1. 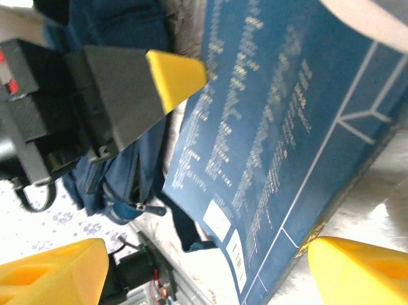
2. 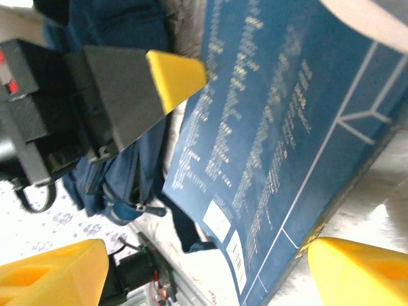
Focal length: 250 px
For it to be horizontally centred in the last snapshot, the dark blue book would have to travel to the left.
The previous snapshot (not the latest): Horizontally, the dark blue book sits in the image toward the right.
